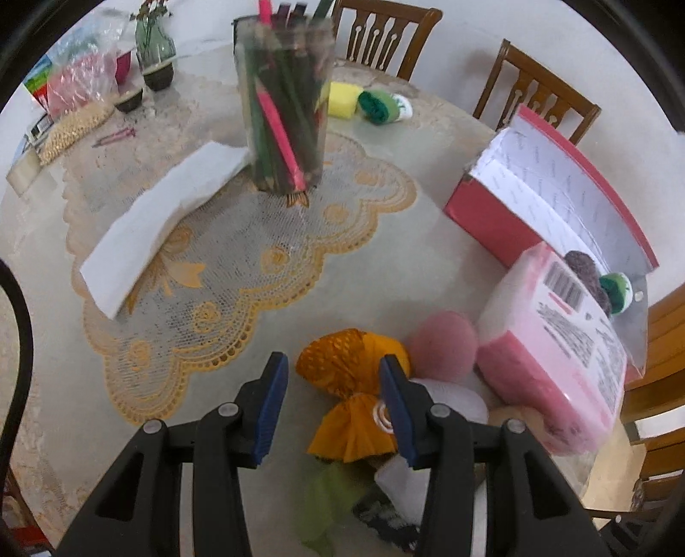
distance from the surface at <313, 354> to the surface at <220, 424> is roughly 6.4cm
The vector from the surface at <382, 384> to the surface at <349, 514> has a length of 8.9cm.
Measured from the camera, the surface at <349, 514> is 11.0cm away.
